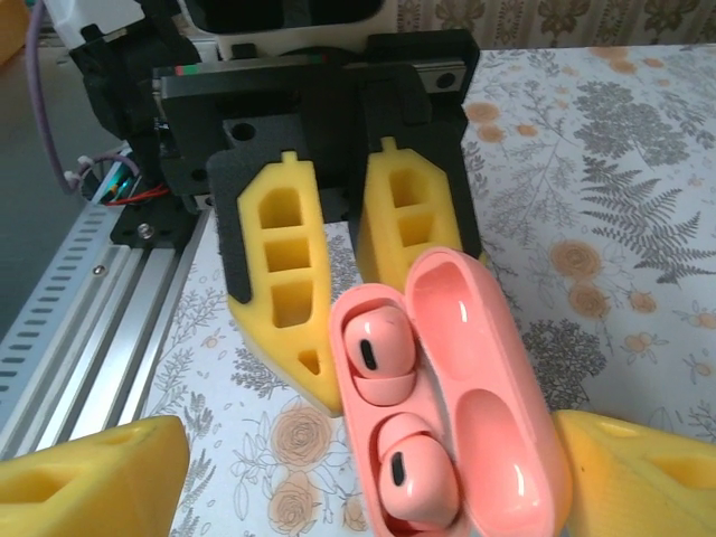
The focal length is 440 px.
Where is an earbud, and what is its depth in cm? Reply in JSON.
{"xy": [378, 335], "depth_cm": 9.1}
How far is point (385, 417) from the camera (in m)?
0.094
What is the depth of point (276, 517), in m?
0.253
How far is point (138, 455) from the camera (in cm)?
7.5
